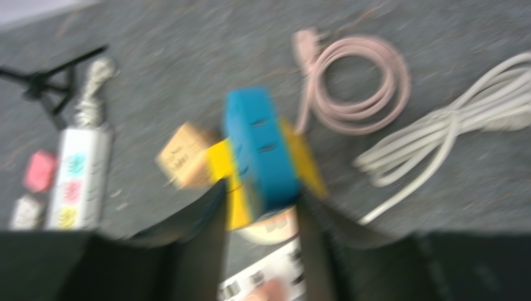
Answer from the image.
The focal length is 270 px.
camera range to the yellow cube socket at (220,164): 178 mm
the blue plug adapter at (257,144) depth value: 122 mm
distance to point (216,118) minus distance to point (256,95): 234 mm
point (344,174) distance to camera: 294 mm
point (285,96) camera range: 332 mm
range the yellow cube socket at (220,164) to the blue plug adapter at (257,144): 62 mm
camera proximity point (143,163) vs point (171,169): point (171,169)
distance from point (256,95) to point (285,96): 205 mm
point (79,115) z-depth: 437 mm
